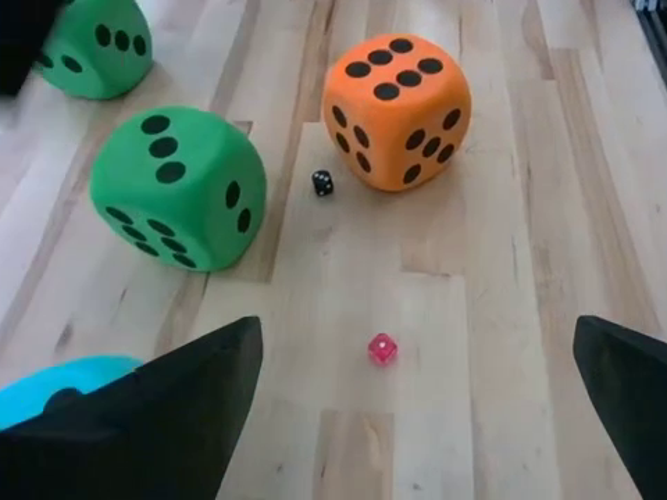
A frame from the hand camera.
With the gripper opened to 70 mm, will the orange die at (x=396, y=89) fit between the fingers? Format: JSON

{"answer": false}

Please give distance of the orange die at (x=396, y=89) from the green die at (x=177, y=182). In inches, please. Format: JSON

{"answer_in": 5.7}

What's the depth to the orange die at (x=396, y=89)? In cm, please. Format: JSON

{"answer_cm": 28.8}

